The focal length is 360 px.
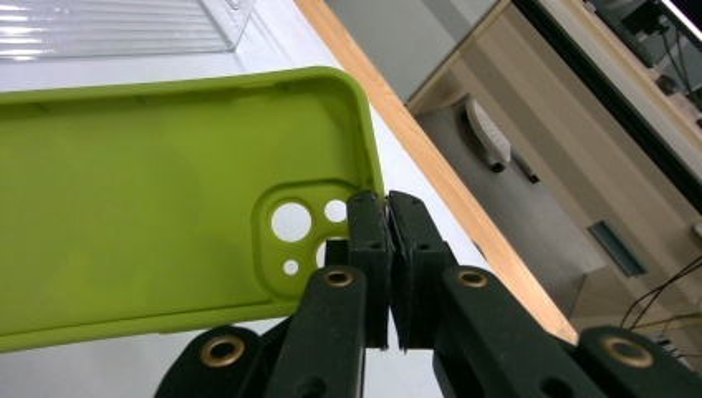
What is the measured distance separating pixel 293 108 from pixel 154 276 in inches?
2.26

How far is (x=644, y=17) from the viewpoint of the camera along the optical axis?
136.5cm

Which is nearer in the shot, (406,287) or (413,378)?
(406,287)

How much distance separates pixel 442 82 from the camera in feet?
5.00

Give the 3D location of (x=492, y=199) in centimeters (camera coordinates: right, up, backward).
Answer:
(67.7, -0.6, -171.1)

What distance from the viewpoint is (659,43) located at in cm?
152.9

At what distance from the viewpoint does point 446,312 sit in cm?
6.6

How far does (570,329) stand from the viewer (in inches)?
17.69

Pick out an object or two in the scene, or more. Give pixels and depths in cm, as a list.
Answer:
- case [156,206]: 9.4 cm

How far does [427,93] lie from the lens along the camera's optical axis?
1.53m

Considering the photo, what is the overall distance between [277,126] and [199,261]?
0.04 meters

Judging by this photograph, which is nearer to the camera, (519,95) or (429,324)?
(429,324)

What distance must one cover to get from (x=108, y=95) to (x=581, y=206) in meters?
1.47

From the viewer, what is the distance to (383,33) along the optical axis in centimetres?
152.4

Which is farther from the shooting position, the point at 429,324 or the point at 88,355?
the point at 88,355

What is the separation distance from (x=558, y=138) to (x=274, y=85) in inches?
54.48

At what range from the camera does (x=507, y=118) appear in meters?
1.34

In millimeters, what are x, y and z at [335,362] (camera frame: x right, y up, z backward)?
(-2, -22, -48)
